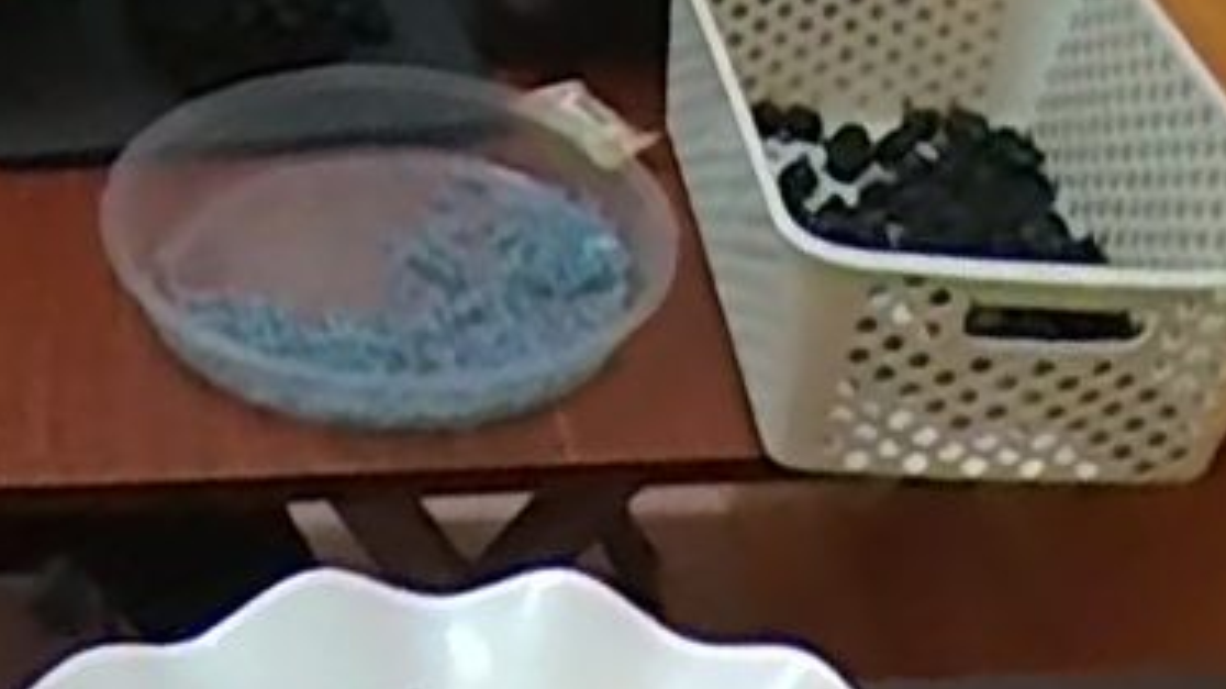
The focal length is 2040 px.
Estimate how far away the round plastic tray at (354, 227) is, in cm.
87.1
